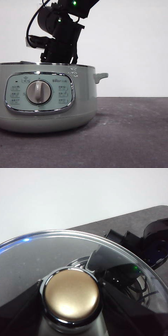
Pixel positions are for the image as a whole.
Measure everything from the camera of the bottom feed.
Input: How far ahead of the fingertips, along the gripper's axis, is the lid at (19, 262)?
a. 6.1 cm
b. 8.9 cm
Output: a.
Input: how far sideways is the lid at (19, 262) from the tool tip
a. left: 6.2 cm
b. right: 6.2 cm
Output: a.
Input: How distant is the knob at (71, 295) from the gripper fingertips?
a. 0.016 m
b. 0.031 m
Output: b.
